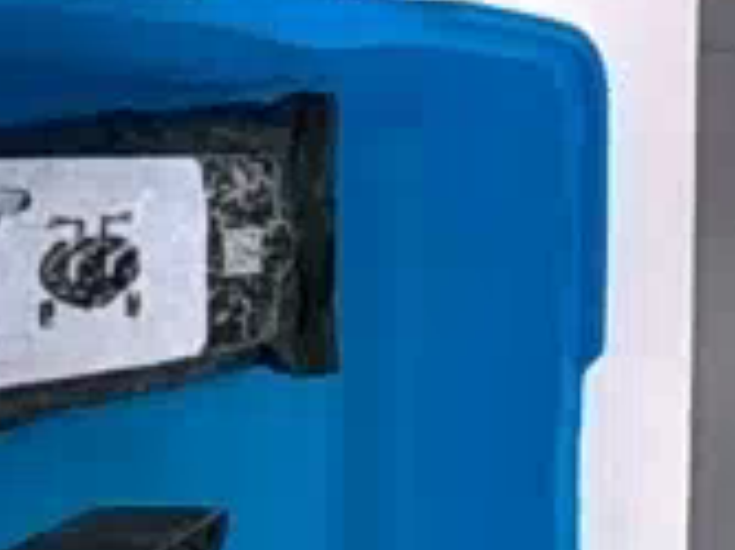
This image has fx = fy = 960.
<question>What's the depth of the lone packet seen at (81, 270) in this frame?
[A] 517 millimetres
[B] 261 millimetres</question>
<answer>B</answer>
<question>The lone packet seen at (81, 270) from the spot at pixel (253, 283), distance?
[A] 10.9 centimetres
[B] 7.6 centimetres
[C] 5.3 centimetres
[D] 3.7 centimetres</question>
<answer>C</answer>
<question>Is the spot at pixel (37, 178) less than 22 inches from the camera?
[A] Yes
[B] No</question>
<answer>A</answer>
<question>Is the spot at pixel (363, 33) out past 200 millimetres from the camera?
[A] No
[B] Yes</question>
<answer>B</answer>
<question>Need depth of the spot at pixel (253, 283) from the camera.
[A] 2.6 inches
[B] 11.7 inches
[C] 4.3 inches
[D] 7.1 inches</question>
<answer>B</answer>
